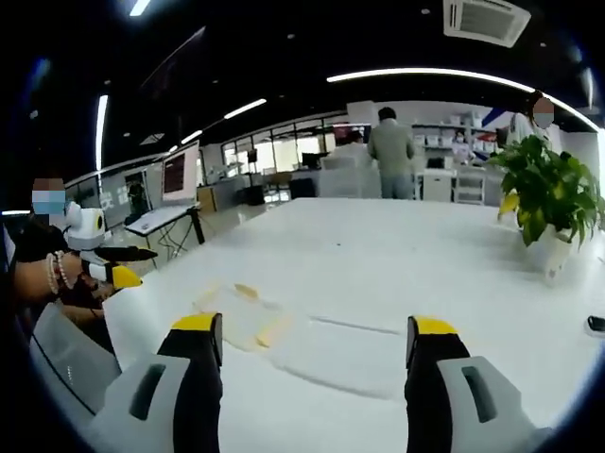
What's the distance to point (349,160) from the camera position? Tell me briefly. It's roughly 2.24 metres from the lens.
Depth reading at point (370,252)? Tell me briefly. The camera is 0.50 metres from point (370,252).
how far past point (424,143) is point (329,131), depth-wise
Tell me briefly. Approximately 1.18 metres.
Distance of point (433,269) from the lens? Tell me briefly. It's 0.38 metres away.
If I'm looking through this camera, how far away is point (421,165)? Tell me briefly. It's roughly 2.68 metres from the lens.
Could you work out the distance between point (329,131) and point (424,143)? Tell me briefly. Roughly 2.83 metres.
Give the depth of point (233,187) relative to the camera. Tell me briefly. 5.02 metres or so.
